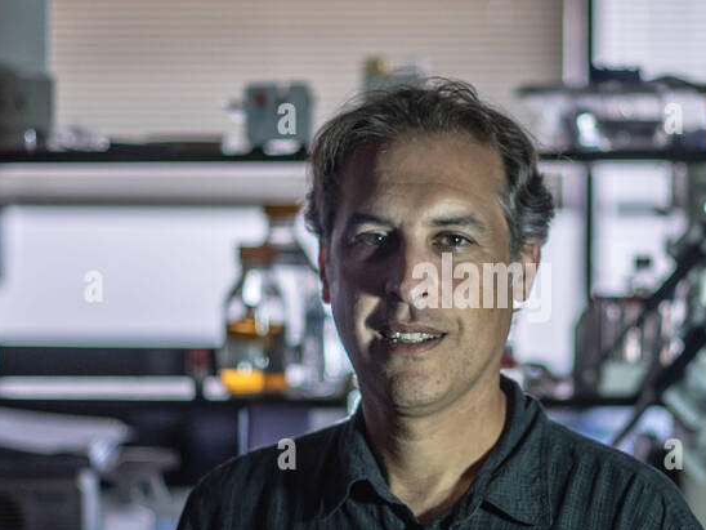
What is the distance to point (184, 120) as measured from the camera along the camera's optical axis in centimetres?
393

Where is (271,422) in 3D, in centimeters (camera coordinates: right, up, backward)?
(-12, -23, -222)

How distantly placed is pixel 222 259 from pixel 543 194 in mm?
2650

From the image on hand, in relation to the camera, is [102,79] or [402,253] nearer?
[402,253]

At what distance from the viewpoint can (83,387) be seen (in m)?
2.24

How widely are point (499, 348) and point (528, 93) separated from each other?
735 mm

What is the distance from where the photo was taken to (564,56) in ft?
12.1

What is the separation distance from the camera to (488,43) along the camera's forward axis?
3724 mm

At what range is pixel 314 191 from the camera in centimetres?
161

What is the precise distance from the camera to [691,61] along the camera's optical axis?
3734mm

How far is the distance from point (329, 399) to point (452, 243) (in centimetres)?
60

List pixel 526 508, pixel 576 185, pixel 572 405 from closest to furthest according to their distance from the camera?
1. pixel 526 508
2. pixel 572 405
3. pixel 576 185

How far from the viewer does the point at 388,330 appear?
1444mm

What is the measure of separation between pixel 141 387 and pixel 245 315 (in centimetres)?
20

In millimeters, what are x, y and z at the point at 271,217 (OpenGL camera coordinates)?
(-118, 69, -2188)

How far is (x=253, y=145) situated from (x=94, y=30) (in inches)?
76.8

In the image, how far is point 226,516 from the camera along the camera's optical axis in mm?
1565

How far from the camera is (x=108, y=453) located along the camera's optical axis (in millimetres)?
2721

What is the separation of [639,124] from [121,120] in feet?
7.11

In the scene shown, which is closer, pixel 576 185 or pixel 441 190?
pixel 441 190

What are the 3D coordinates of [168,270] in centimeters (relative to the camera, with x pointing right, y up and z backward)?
(-50, -2, -412)

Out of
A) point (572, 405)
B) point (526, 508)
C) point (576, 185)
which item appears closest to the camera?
point (526, 508)

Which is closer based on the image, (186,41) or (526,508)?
(526,508)
